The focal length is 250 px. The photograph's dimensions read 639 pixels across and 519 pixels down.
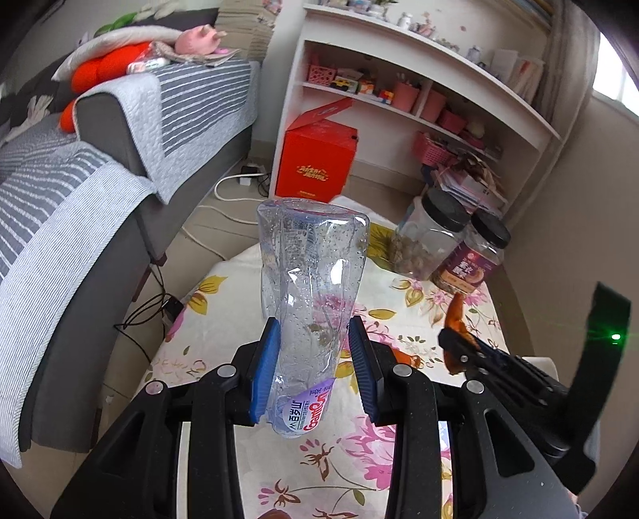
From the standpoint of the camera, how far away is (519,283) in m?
0.792

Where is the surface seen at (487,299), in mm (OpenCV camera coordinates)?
(409, 84, 473)

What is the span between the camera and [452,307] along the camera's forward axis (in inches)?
7.34

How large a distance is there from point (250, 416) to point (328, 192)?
93.3 cm

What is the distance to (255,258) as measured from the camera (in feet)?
1.396

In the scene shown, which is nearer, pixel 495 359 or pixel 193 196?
pixel 495 359

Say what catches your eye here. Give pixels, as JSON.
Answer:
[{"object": "crumpled clear plastic bottle", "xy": [310, 296]}]

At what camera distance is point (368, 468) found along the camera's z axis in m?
0.222

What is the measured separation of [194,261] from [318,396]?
0.662 meters

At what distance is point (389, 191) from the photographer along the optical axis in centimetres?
124.1

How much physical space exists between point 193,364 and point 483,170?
3.588ft

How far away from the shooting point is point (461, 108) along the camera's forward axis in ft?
2.765

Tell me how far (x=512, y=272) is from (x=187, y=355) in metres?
1.210

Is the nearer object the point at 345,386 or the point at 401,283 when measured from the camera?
the point at 345,386

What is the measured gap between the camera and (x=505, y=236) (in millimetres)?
350

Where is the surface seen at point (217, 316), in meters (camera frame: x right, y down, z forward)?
(-0.136, 0.073, 0.321)

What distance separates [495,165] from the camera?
0.885 metres

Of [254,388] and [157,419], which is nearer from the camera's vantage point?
[157,419]
